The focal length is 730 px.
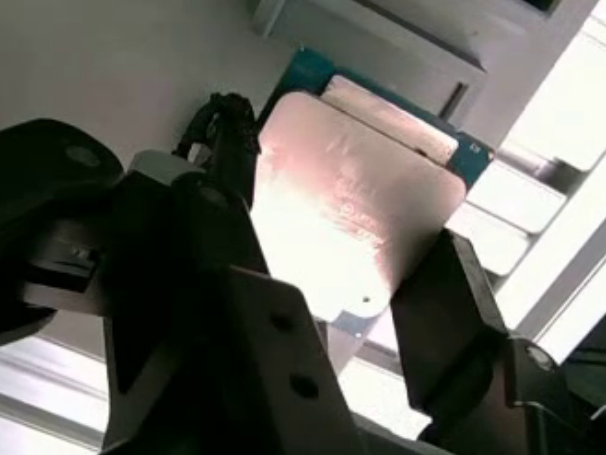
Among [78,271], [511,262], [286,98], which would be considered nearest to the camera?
[78,271]

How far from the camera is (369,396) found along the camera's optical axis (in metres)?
0.25

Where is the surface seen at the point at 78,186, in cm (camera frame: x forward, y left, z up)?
(10.4, 3.2, 0.6)

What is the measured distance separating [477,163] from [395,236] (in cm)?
2.2

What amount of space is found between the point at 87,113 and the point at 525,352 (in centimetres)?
12.9

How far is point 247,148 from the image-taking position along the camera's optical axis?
0.447 feet

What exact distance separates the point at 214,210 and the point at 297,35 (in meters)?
0.08

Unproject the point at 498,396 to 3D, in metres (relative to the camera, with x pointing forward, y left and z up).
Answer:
(0.114, -0.030, -0.027)

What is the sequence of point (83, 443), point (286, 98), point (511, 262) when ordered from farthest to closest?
1. point (83, 443)
2. point (511, 262)
3. point (286, 98)

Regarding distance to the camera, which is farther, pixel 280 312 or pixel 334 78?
pixel 334 78

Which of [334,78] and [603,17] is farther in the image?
[603,17]

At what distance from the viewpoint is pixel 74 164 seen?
10.8 centimetres

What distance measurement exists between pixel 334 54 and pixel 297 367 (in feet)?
0.35

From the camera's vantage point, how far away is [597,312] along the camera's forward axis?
23.4cm

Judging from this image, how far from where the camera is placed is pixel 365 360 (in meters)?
0.24

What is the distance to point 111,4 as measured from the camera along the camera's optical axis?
0.594 feet

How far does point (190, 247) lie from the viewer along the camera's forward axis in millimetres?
101

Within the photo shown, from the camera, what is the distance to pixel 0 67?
188 mm

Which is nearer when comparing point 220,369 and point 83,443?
point 220,369

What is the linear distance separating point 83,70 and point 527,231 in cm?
13.5

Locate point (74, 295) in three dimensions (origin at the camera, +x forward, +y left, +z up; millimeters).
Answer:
(107, 34, -10)

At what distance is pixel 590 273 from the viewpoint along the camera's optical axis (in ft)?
0.75

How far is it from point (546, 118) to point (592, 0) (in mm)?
34
